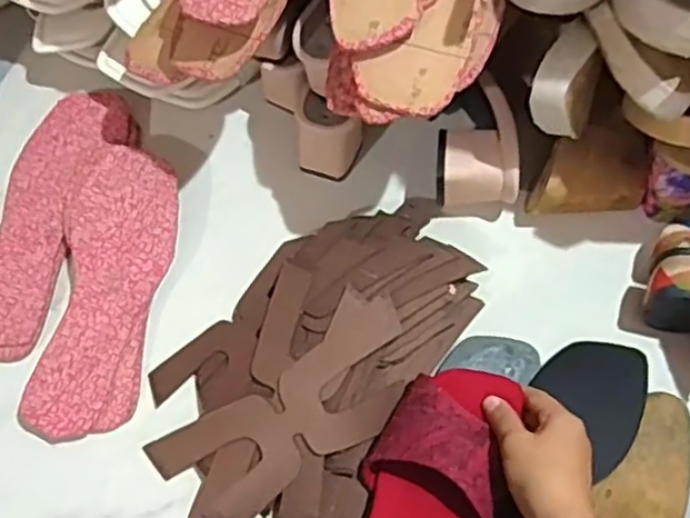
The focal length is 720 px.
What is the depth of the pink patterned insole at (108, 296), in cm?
57.4
